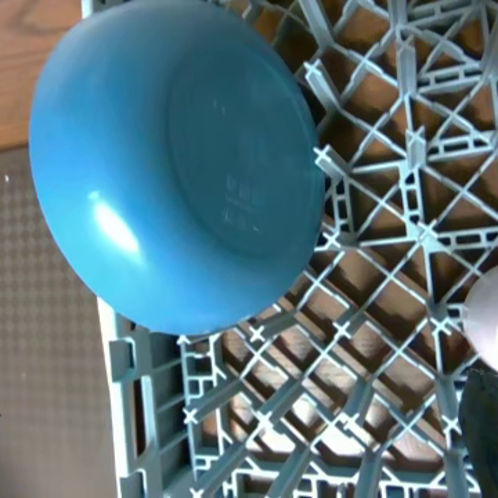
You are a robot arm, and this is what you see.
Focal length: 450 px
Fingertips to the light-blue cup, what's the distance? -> 12.8 centimeters
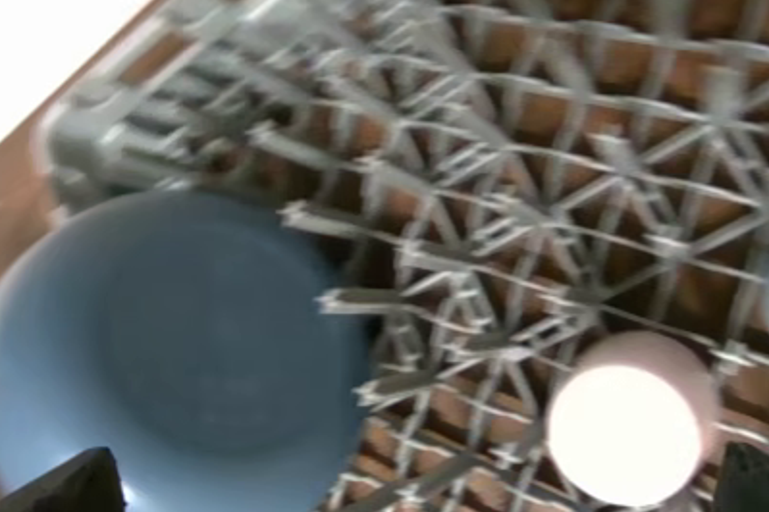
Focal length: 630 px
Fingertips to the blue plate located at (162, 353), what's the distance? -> 20.9 centimeters
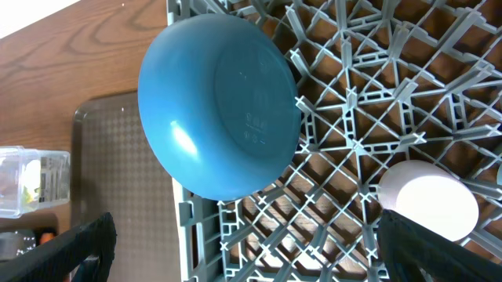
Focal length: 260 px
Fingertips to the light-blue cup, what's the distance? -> 12.9 centimeters
